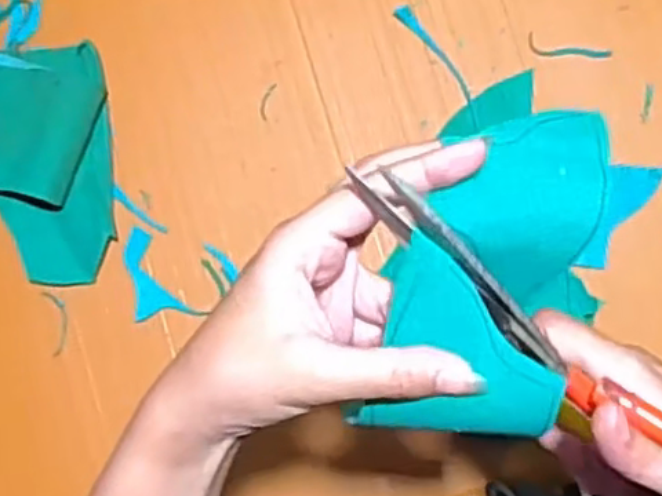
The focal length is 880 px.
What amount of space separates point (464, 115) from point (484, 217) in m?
0.299

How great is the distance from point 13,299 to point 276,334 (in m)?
0.357

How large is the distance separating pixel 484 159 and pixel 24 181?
0.388 meters

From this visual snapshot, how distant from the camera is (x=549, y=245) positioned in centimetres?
31.1

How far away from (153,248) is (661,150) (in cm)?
34.8

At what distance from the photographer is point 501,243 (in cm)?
30.9

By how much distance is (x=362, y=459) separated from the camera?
0.559 meters

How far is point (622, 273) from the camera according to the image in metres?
0.574

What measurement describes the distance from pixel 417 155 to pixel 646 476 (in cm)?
13.6

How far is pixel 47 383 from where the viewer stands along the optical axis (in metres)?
0.584

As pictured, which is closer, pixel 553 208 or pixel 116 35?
pixel 553 208

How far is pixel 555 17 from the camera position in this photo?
1.958 feet

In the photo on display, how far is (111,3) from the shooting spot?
2.057 ft

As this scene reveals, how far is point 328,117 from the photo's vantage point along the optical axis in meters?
0.601

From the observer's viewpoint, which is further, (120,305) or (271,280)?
(120,305)

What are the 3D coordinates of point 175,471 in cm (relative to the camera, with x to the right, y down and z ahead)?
(-5.7, 8.2, 32.1)

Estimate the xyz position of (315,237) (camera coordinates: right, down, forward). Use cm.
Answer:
(-0.5, -0.4, 30.5)

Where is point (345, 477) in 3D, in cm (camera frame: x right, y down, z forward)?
(0.9, 14.8, 56.4)

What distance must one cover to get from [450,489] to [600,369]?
0.243 metres

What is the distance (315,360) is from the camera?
0.973 ft

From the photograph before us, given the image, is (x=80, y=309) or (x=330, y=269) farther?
(x=80, y=309)
